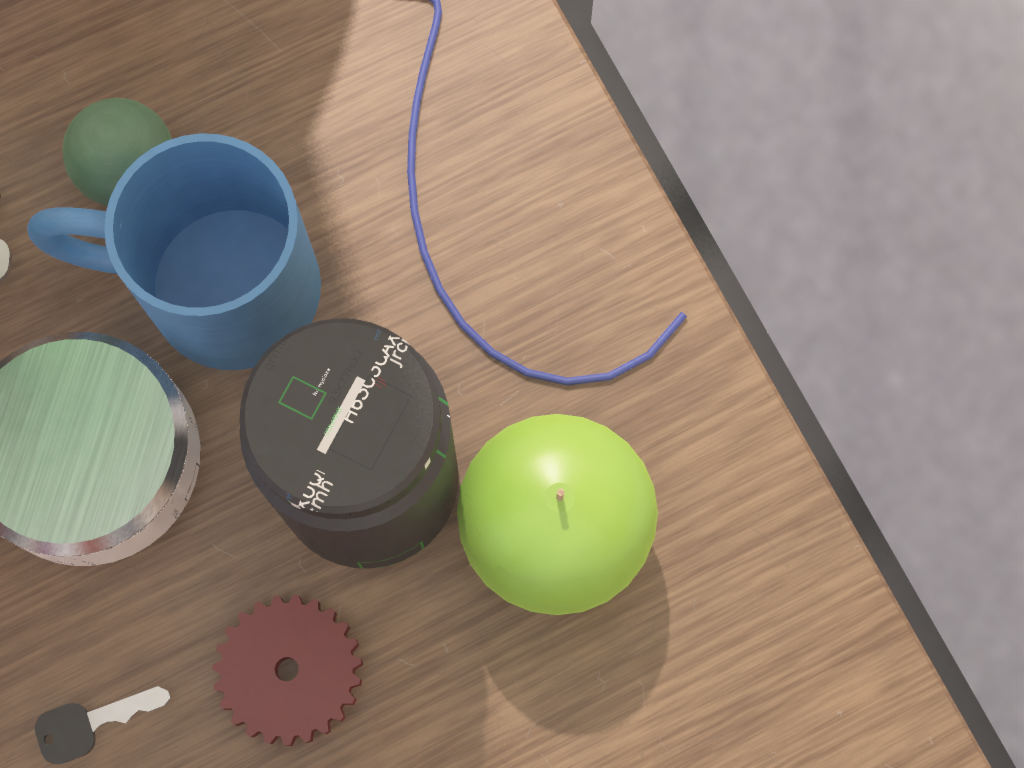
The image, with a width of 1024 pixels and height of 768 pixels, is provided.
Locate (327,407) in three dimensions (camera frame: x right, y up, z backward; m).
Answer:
(-0.059, -0.008, -0.528)

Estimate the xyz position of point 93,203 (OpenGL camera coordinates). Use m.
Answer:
(-0.169, 0.073, -0.667)

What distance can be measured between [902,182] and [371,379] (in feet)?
2.04

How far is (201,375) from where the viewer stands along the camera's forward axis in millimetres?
650

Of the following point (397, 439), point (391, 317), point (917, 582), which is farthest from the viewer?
point (917, 582)

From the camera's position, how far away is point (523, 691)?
24.42 inches

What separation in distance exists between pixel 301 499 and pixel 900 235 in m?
0.68

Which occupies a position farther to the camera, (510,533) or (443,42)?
(443,42)

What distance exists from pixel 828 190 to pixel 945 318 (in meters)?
0.15

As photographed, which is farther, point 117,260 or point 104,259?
point 104,259

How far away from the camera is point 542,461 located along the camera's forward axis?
57.5cm

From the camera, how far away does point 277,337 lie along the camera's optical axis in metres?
0.63

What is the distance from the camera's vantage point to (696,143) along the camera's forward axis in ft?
4.75

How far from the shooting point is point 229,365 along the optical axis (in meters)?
0.64

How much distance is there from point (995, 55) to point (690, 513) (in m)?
0.37

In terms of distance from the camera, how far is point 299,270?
0.60 meters

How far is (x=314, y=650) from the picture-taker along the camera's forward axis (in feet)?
2.02
